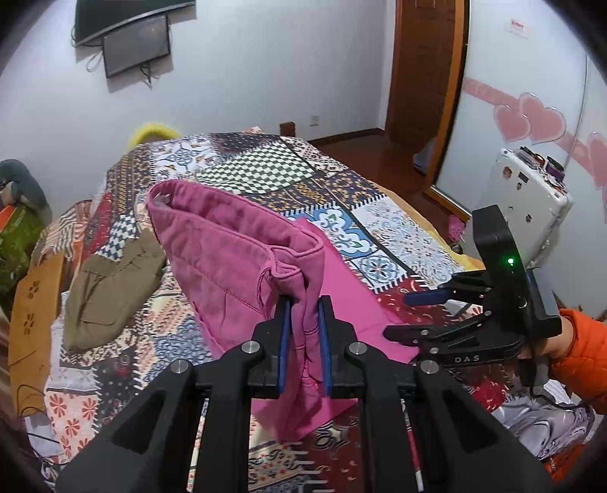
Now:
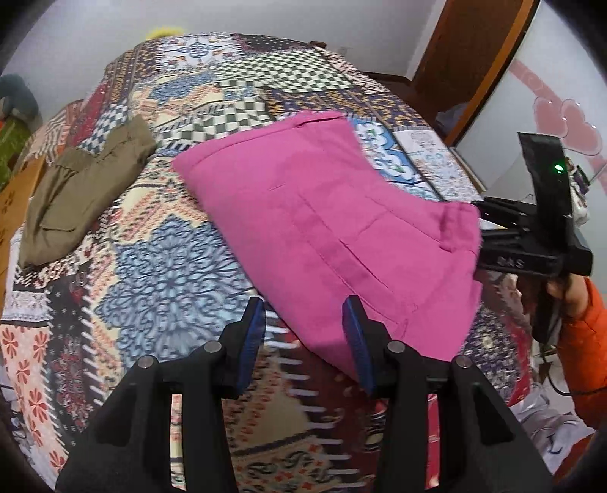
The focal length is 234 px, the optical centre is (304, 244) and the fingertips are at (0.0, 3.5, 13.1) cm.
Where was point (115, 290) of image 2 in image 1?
[157, 366]
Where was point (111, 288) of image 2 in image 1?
[154, 364]
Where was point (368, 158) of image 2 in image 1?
[330, 242]
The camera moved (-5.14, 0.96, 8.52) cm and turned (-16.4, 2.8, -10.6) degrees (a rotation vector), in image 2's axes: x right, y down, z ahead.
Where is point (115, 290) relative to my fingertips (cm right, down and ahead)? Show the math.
In image 1: (157, 366)
Lens distortion: too large to triangulate
Estimated depth ≈ 12.7 cm
Right of the camera ≈ -14.0 cm
Down from the camera ≈ 3.4 cm
From the fingertips = (right, down, depth) - fingertips = (-14.0, 3.4, 12.7) - (0.0, 3.5, 13.1) = (-14.0, -0.1, -0.4) cm
If I closed now, would that point be between the fingertips? no
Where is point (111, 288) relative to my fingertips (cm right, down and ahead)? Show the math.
In image 1: (154, 364)
Lens distortion: too large to triangulate
Estimated depth ≈ 12.7 cm
Right of the camera ≈ -14.4 cm
Down from the camera ≈ 3.3 cm
From the fingertips = (right, down, depth) - fingertips = (-14.4, 3.3, 12.7) - (0.0, 3.5, 13.1) = (-14.4, -0.2, -0.4) cm
If I closed now, would that point be between the fingertips? no
